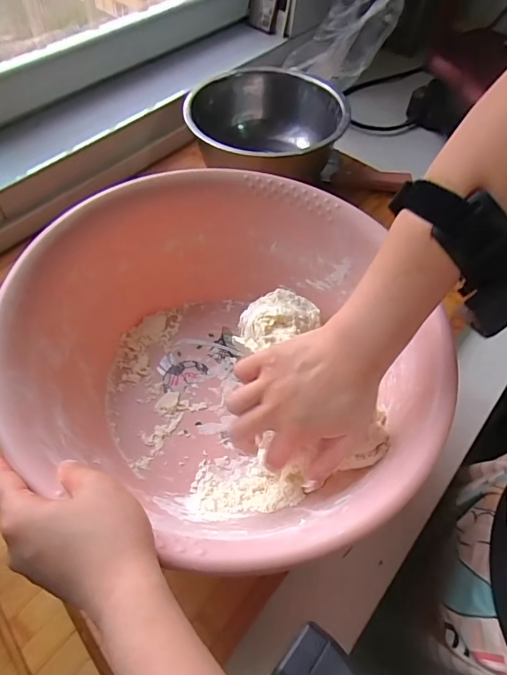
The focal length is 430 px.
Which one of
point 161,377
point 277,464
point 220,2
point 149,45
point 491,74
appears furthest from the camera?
point 491,74

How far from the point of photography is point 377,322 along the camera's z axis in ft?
0.95

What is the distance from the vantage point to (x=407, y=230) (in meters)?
0.29

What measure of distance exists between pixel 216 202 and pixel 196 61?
0.49 metres

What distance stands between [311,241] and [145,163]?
0.31 meters

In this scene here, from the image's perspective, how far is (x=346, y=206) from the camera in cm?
43.9

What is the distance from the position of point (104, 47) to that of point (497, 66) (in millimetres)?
970

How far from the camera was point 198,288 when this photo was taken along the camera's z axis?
1.649ft

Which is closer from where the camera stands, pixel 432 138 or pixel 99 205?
pixel 99 205

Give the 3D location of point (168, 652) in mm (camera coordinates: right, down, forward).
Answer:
(-37, 138, 178)

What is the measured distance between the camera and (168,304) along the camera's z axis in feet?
1.61

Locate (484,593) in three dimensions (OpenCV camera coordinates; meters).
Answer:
(0.172, 0.192, 0.318)

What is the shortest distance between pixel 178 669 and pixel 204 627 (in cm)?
18.4

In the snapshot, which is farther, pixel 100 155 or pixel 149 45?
pixel 149 45

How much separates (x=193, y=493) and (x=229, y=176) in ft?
1.02

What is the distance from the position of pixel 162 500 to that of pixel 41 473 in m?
0.13

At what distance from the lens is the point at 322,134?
0.73 metres

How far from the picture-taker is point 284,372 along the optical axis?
1.028ft

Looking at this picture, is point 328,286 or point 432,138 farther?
point 432,138

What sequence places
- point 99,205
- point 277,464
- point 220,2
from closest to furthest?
point 277,464
point 99,205
point 220,2

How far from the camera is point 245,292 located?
1.699 feet

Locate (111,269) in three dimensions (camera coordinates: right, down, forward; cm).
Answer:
(-14.2, -6.7, 42.4)

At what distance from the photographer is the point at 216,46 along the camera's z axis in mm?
796
